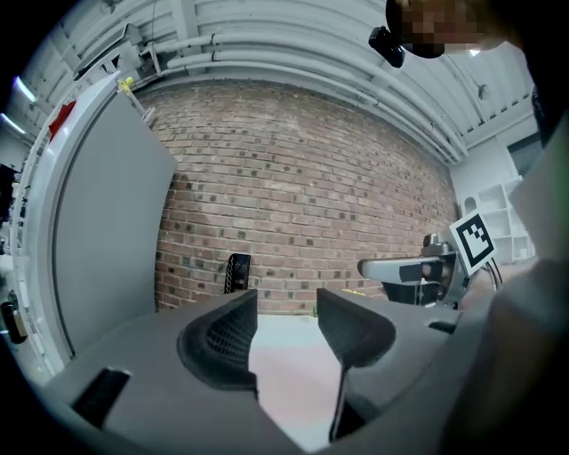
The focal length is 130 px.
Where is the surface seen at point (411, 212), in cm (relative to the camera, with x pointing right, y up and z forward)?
(107.7, 10.9, 90.9)

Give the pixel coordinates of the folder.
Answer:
(293, 373)

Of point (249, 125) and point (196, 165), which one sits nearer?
point (196, 165)

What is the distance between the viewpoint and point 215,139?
70.4 centimetres

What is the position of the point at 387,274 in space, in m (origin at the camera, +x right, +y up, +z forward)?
(0.116, -0.056, 0.128)

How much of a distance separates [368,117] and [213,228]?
1.66 m

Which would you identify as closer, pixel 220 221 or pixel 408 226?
pixel 220 221

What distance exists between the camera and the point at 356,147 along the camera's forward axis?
88.2 centimetres

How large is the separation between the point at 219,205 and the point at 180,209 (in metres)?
0.23

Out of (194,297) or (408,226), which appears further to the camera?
(408,226)

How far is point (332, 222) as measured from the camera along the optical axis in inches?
29.85

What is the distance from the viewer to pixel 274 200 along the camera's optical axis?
0.72 m

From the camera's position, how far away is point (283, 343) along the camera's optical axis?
16.08 inches

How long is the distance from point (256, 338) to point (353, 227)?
0.77m

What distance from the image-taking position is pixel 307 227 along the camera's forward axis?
2.383 feet

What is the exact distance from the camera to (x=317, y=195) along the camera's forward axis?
764 millimetres

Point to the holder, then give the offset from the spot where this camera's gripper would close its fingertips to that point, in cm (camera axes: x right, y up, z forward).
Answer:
[236, 272], offset (-25.4, -18.1, 51.7)

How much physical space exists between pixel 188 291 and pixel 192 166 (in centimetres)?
70.4

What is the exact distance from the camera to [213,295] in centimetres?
59.6
